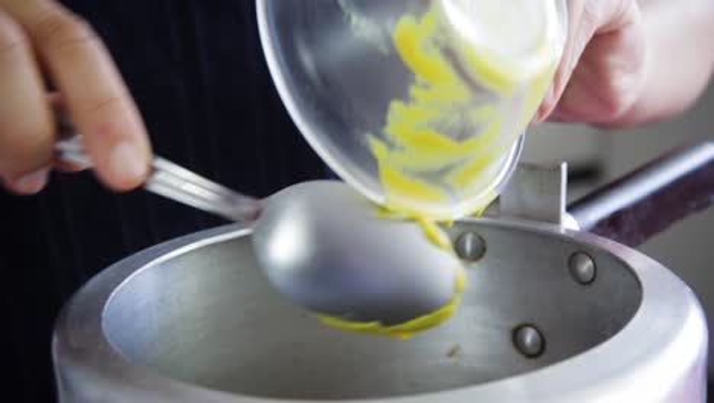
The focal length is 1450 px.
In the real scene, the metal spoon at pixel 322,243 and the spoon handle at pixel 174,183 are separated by 0.056 m, point to point.
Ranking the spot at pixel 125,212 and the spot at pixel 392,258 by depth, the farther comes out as the spot at pixel 125,212.
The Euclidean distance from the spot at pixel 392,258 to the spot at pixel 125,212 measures 0.233 m.
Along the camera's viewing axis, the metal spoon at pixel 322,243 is 0.514 m out.
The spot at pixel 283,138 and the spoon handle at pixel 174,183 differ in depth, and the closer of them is the spoon handle at pixel 174,183.
